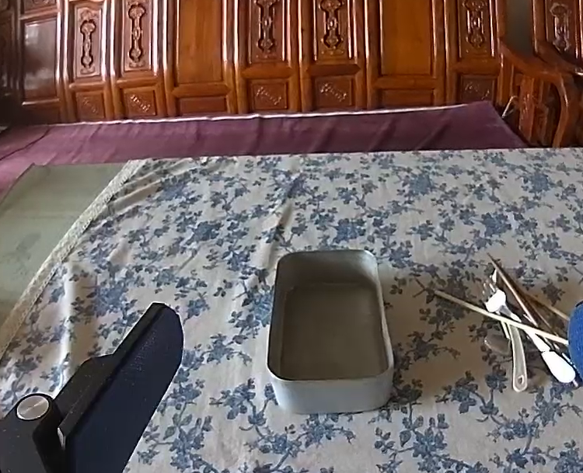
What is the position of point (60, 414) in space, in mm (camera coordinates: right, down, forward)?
(-45, 35, 80)

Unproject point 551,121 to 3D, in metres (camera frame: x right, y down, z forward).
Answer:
(0.657, -0.283, 1.060)

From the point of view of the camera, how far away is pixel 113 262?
0.712 metres

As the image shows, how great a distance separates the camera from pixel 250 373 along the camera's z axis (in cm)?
51.6

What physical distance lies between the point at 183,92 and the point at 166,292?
1.140m

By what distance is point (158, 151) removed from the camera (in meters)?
1.361

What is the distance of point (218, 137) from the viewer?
1.415 metres

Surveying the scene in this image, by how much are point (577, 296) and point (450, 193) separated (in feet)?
1.038

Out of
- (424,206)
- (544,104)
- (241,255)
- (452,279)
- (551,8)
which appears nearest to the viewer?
(452,279)

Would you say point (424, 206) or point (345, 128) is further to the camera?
point (345, 128)

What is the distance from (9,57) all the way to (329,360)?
6.170 ft

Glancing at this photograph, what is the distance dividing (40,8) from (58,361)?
1633 millimetres

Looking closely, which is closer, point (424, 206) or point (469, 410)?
point (469, 410)

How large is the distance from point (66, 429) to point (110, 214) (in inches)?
31.99

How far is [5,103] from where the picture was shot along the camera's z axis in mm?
1712

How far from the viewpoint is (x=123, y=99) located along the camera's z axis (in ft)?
5.393

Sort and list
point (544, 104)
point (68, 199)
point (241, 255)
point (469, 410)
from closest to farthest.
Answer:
1. point (469, 410)
2. point (241, 255)
3. point (68, 199)
4. point (544, 104)

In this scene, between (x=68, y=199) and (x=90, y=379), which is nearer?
(x=90, y=379)

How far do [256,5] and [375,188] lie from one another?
975 mm

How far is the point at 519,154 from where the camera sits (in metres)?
0.908

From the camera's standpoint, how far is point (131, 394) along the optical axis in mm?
98

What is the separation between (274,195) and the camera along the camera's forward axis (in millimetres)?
847

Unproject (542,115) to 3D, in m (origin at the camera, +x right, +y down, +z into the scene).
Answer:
(0.654, -0.310, 1.102)
